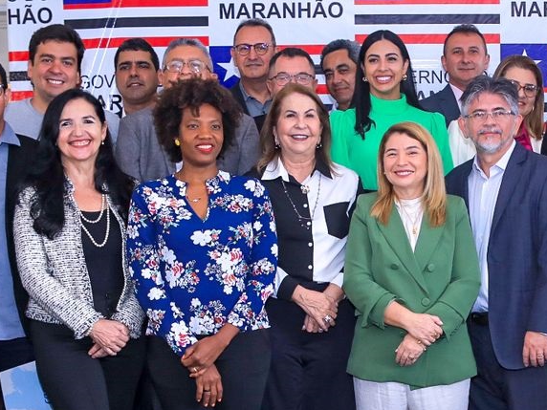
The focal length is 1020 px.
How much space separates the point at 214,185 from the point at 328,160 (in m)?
0.45

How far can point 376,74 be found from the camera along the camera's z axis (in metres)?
3.99

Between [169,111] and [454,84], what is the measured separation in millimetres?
1562

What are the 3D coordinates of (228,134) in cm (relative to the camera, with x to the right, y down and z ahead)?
(-13, -22, 333)

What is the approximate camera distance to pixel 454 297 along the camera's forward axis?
10.3ft

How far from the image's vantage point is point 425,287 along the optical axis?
3169mm

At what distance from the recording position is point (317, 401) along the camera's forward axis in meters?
3.38

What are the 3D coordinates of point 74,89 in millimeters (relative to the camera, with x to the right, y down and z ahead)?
(-606, -352, 3427)

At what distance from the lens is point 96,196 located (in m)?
3.28

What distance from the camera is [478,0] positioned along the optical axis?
5.56 m

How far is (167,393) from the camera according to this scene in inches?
125

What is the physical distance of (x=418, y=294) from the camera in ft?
10.4

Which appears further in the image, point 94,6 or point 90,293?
point 94,6

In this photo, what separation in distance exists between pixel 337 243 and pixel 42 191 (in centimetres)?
91

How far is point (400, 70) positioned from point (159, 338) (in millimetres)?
1507

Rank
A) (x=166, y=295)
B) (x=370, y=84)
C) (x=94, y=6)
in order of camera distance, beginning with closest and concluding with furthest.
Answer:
(x=166, y=295) → (x=370, y=84) → (x=94, y=6)

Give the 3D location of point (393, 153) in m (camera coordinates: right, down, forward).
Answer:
(0.38, -0.16, 3.24)

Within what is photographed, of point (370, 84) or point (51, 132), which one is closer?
point (51, 132)

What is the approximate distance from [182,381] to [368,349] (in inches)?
22.9

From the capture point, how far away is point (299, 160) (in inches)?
133

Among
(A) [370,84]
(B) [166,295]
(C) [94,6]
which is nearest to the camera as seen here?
(B) [166,295]

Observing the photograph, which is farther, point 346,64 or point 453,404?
point 346,64

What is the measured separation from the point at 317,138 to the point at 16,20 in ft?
9.62
